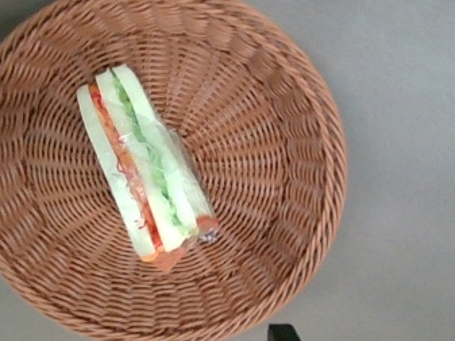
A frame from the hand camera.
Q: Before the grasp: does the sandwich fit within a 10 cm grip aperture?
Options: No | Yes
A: Yes
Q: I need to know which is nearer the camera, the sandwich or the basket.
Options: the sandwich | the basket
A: the sandwich
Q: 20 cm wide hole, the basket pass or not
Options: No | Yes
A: No
